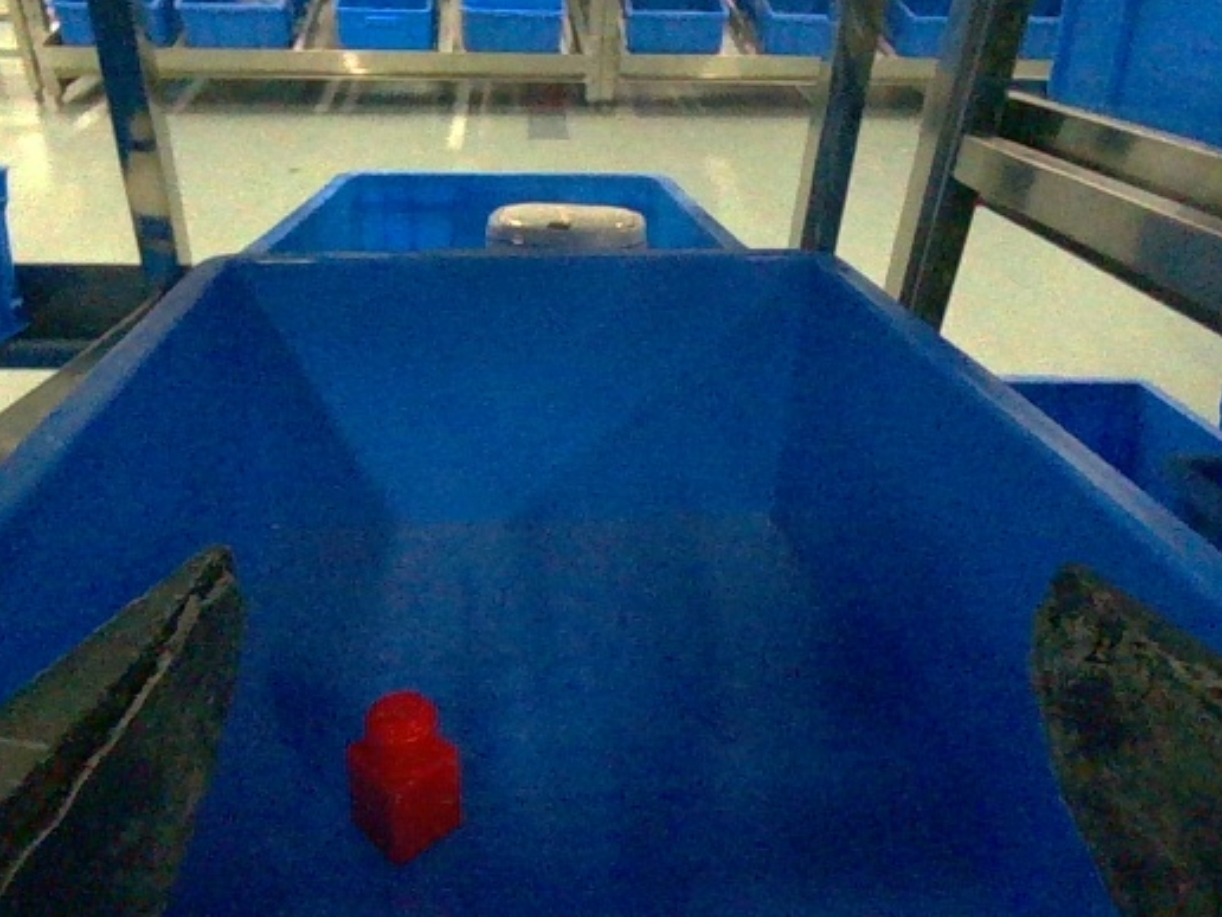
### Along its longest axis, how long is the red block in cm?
6.2

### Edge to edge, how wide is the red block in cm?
3.9

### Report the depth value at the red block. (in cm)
34.3

